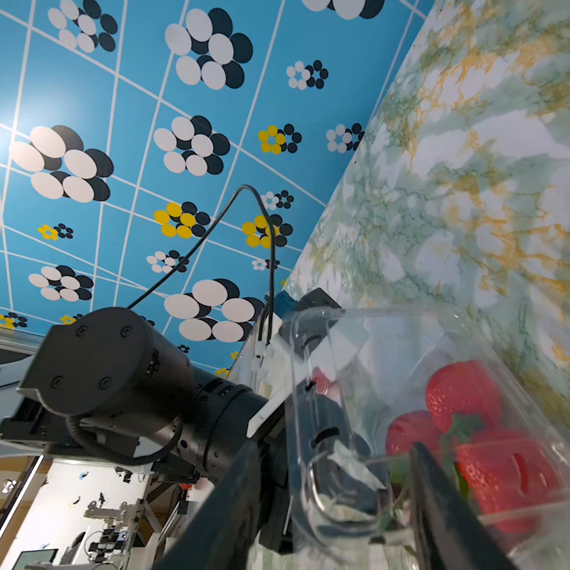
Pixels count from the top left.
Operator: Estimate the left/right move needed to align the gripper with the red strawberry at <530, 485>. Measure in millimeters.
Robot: right 82 millimeters
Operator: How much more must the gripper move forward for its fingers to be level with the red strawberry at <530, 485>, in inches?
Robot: about 0.7 inches
